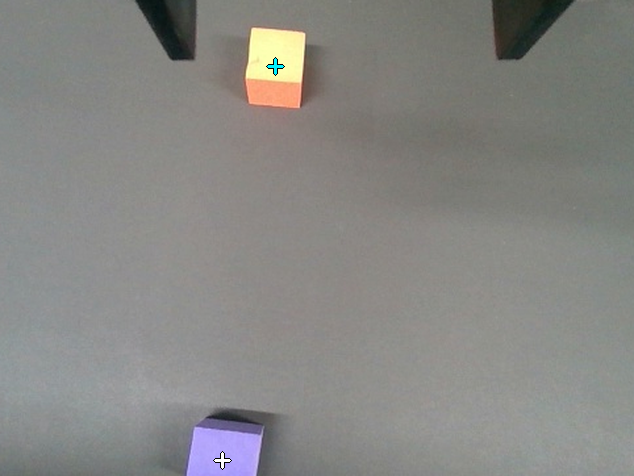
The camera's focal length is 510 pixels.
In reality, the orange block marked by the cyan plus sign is 61 mm wide.
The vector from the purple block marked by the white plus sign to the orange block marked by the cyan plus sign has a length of 399 mm.
